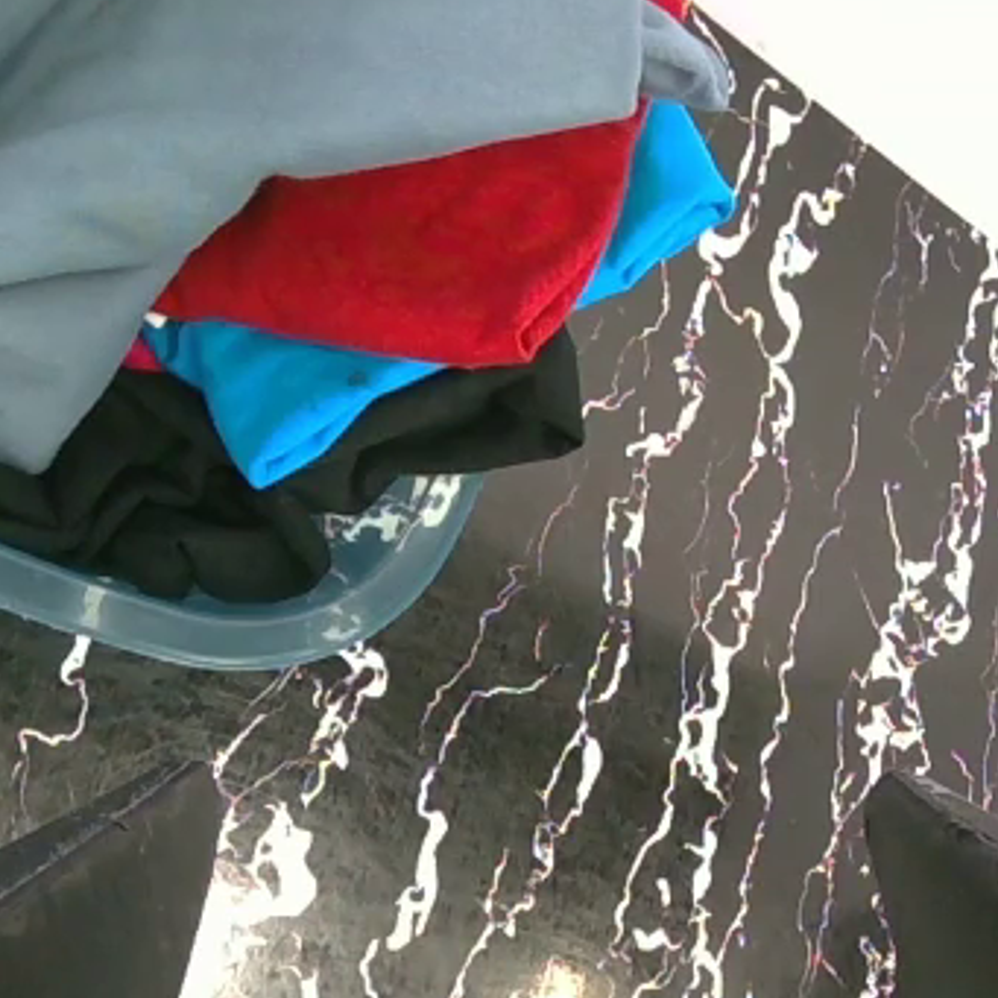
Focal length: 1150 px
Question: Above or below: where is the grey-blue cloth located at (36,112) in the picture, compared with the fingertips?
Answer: above

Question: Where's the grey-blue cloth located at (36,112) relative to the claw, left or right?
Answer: left

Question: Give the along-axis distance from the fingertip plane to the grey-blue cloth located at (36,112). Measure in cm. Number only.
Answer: 19.3

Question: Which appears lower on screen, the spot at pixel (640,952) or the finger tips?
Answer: the spot at pixel (640,952)

